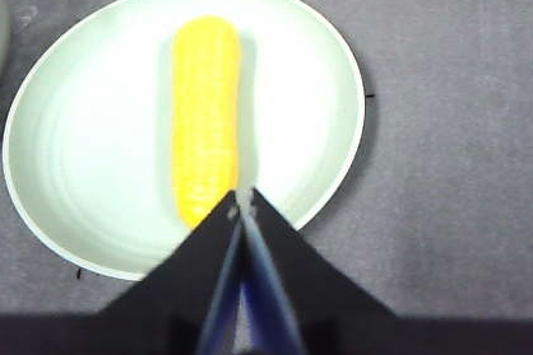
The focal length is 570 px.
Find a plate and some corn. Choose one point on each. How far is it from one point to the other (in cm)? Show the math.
Plate: pixel (87, 136), depth ≈ 34.1 cm
Corn: pixel (205, 50), depth ≈ 32.5 cm
Difference across the image ≈ 8.7 cm
Depth difference = 34.1 - 32.5 = 1.6 cm
Distance = √(difference across the image² + depth difference²) = √(8.7² + 1.6²) = 8.8 cm
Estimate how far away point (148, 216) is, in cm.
30.5
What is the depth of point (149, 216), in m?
0.30
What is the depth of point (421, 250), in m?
0.28
